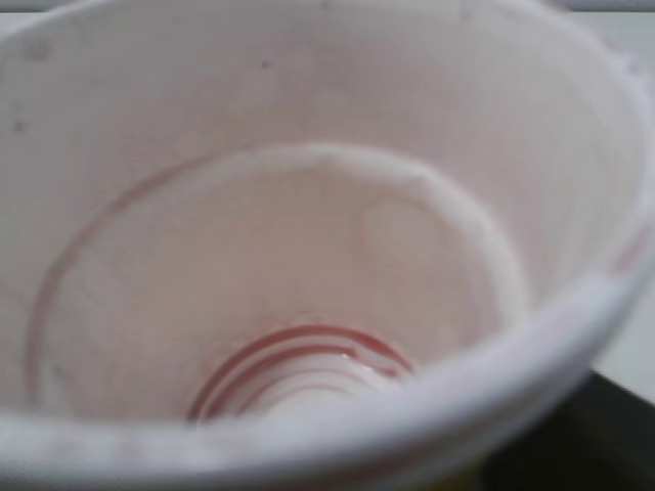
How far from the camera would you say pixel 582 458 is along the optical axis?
0.064 metres

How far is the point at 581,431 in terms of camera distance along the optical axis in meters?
0.067

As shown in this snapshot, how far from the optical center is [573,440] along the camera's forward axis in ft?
0.219

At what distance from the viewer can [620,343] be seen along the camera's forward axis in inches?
4.64

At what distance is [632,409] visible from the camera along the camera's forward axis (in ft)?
0.240

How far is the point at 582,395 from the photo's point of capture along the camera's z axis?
0.077m

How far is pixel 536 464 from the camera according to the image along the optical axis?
77 mm

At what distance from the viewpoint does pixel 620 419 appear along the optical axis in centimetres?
7.0

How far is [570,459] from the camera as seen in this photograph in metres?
0.067
